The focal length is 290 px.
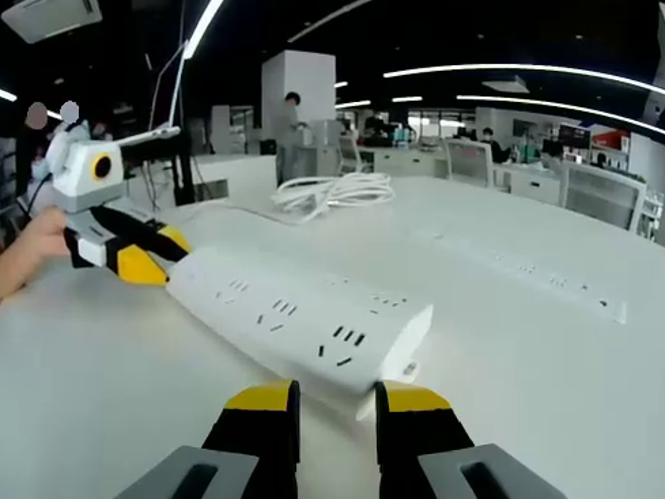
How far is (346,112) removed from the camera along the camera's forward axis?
5.151 meters

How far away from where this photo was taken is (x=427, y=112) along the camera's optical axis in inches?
189.27

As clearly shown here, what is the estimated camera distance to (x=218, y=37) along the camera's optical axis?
3400mm

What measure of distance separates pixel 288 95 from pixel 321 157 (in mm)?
1318

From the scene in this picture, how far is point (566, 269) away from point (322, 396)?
326 millimetres

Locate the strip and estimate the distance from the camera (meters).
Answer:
(299, 318), 0.166 meters

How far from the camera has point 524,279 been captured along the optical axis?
0.829 ft

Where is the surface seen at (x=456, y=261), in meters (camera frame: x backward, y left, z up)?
(-0.296, -0.136, -0.013)

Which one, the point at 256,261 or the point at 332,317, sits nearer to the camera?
the point at 332,317

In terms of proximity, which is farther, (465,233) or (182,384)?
(465,233)

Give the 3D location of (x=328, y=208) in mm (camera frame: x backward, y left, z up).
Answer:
(-479, 7, 68)

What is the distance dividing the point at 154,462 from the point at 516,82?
5469 mm

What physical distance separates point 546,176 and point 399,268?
232.2 cm

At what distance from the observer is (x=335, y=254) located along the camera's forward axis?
1.042 ft

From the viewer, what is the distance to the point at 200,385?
14.4 centimetres

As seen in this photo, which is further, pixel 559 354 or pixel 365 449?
pixel 559 354

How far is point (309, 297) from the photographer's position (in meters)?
0.179

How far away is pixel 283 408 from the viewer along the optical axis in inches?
3.32
